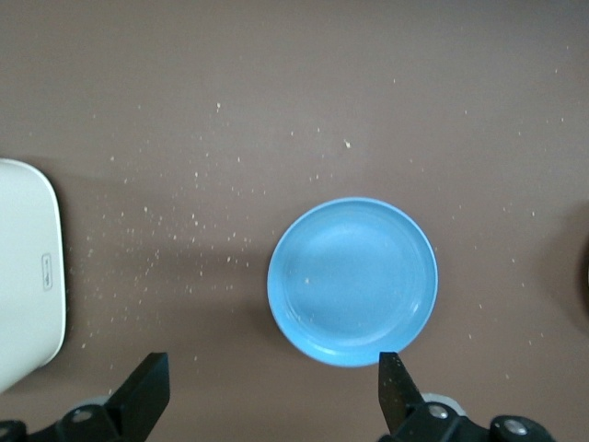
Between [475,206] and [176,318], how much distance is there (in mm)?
389

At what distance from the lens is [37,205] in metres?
0.35

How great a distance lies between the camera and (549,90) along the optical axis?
43.2cm

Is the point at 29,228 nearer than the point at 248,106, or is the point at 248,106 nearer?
the point at 29,228

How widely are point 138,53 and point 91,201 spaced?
0.568 ft

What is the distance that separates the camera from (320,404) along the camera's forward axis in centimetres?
44.8

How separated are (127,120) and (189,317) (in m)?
0.24

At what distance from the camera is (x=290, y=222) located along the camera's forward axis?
16.66 inches

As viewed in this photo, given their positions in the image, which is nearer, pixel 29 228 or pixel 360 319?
pixel 29 228

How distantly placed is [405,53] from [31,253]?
0.45 metres

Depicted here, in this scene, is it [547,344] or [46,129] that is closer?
[46,129]

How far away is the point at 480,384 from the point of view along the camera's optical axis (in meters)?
0.46

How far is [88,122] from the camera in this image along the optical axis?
39.5cm

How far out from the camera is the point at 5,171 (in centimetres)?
33.5

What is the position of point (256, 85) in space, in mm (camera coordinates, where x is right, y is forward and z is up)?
(-47, 405, 159)

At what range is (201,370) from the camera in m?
0.43

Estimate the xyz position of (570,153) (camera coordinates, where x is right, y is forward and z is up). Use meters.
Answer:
(0.341, 0.442, 0.089)
